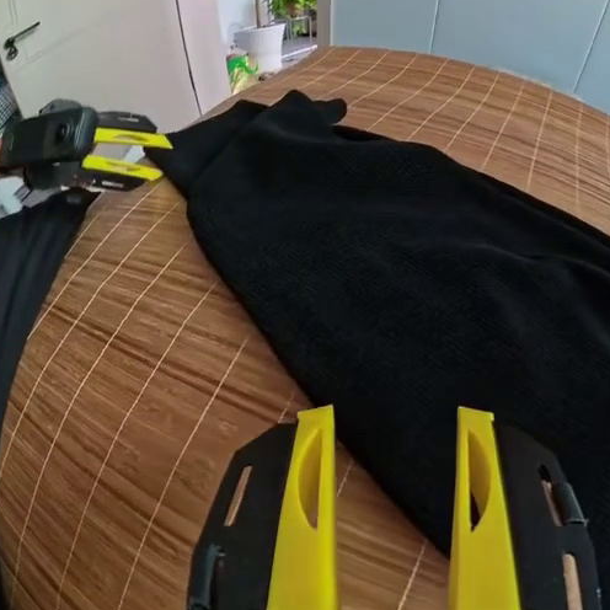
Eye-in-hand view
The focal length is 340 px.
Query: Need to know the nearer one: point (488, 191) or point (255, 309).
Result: point (255, 309)
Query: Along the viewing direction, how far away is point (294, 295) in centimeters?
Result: 33.7
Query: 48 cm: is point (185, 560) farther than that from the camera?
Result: Nope.
